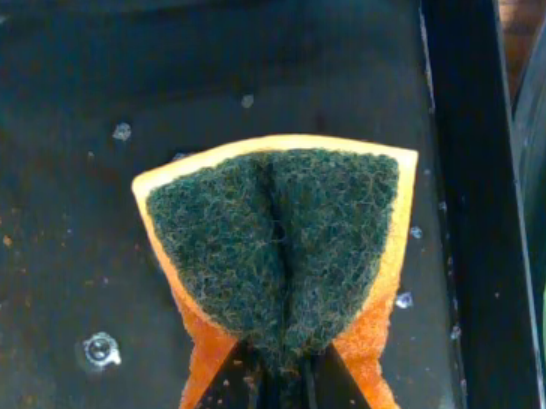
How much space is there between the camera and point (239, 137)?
16.5 centimetres

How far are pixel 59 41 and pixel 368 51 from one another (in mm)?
105

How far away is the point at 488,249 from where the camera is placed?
14.6 cm

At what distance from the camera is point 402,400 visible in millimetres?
165

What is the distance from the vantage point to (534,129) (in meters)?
0.160

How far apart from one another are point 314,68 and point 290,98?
1.3cm

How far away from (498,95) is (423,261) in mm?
62

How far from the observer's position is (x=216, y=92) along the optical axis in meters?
0.165

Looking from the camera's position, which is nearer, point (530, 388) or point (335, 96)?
point (530, 388)

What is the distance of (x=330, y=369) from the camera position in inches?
3.00

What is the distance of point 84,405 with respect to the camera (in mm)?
164

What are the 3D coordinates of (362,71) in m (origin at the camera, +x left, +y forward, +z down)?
(-0.031, 0.166, -0.046)

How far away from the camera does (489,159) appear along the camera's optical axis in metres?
0.140

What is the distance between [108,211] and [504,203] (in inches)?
4.85

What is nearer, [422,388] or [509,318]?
[509,318]

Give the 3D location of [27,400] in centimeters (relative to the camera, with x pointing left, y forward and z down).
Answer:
(8.1, 16.3, 6.5)
